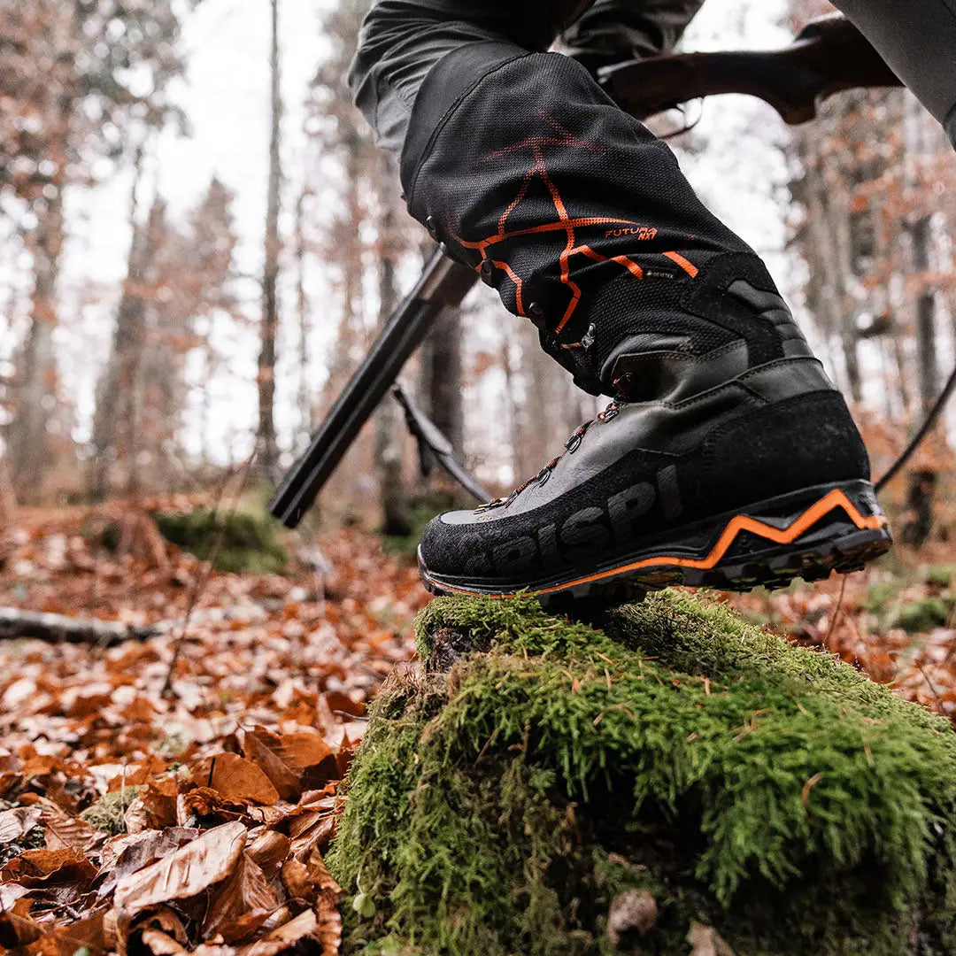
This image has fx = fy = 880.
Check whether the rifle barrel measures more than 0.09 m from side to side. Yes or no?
no
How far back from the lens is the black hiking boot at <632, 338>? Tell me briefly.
The black hiking boot at <632, 338> sits about 0.61 m away.
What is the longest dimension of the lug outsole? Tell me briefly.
Probably 0.29 m.
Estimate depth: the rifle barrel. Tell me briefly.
The depth is 1.02 m.
